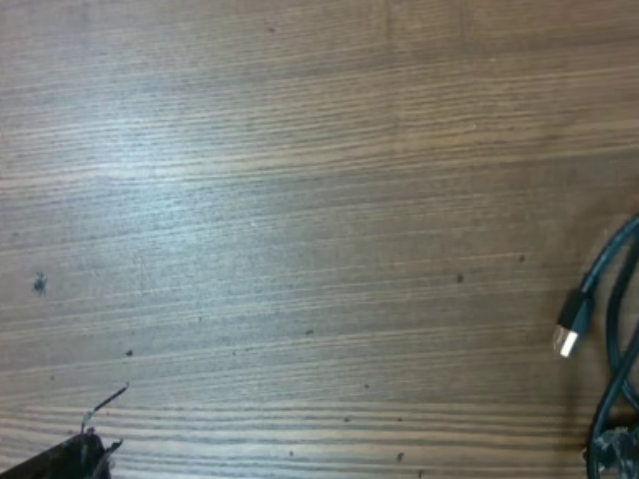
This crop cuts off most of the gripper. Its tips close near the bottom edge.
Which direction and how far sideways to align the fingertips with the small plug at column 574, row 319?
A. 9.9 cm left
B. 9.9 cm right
B
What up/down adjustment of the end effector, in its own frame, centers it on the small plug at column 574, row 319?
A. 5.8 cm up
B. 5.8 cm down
B
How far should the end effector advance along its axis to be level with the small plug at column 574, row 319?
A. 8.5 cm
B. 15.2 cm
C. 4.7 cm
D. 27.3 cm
B
